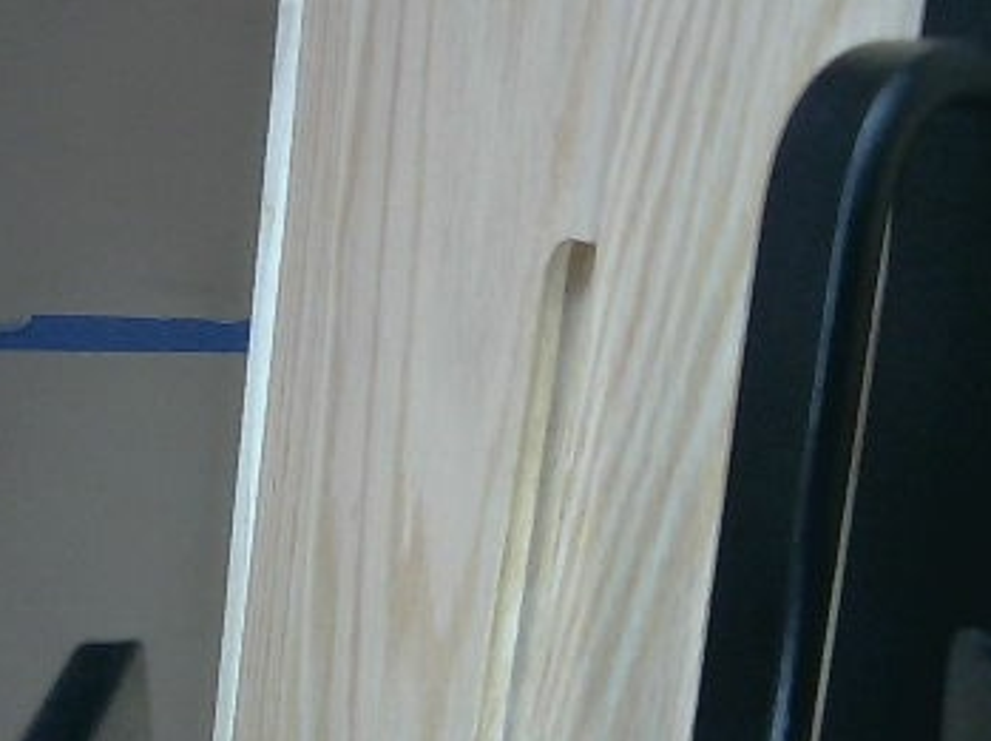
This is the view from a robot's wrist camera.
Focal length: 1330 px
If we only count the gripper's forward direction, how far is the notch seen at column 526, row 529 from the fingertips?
8.8 cm.
